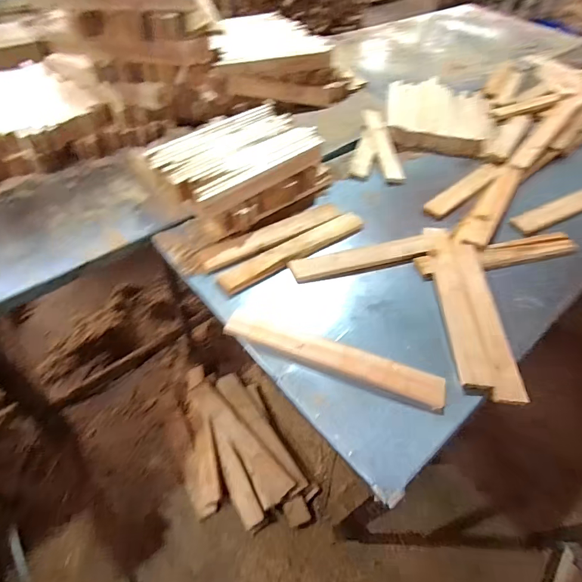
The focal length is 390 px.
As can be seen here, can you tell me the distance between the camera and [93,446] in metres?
1.344

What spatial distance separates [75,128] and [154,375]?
36.64 inches

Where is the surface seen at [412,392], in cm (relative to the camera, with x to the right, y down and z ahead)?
(26.8, 22.3, 85.5)

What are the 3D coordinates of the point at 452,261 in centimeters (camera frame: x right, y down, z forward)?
(46.6, -8.5, 112.1)

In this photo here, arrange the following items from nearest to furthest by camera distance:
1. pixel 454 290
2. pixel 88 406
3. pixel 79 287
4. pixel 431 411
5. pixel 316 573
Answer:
1. pixel 431 411
2. pixel 454 290
3. pixel 316 573
4. pixel 88 406
5. pixel 79 287

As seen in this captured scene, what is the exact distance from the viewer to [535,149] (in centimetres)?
146.6

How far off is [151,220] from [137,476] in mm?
853

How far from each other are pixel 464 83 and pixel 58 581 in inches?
100.67

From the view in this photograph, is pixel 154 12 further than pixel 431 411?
Yes

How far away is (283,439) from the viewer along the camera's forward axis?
142.9 centimetres

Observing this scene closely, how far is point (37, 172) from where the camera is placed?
1.243 metres

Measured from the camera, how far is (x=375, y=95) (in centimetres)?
173.7

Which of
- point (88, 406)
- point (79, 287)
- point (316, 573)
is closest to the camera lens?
point (316, 573)

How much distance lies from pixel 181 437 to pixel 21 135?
1124mm

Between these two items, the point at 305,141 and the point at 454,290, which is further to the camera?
the point at 305,141

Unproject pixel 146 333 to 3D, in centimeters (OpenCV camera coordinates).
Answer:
(-61.3, 18.2, 163.4)

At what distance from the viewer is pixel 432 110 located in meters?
1.561

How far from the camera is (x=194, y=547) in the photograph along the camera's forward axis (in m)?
1.197

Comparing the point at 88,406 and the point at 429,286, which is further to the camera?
the point at 88,406

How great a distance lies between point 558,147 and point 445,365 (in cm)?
126.6

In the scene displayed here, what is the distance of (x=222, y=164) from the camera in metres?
1.127

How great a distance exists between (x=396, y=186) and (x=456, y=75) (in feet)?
3.642

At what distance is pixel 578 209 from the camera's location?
1.339 metres
